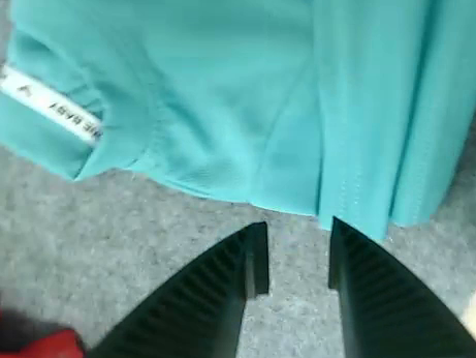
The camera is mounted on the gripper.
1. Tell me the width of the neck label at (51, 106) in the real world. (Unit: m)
That'd be about 0.011 m.
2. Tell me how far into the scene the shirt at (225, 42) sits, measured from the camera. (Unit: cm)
18.7 cm, roughly.
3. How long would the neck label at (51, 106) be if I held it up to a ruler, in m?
I'd put the neck label at (51, 106) at 0.044 m.
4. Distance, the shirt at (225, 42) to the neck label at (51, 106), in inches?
roughly 2.8 in
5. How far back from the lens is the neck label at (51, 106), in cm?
Depth: 18.1 cm.
